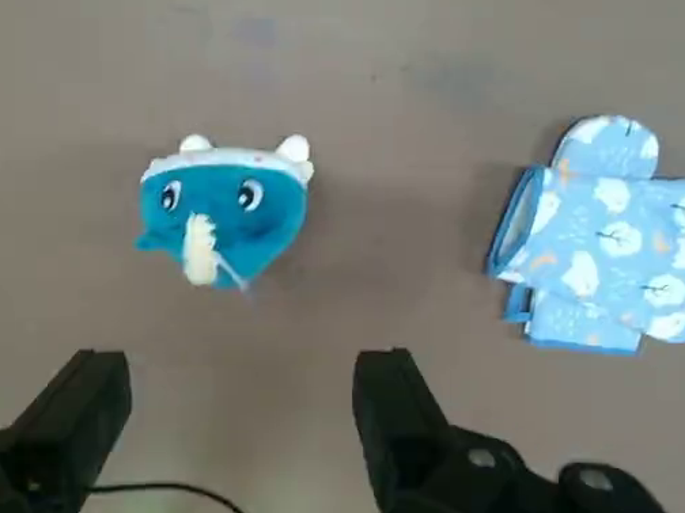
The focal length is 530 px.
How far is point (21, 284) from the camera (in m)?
0.600
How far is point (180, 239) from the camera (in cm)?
39.5
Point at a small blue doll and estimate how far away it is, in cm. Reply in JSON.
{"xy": [223, 208], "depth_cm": 39.2}
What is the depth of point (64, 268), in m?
0.596
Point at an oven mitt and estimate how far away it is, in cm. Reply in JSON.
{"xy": [591, 239], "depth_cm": 55.0}
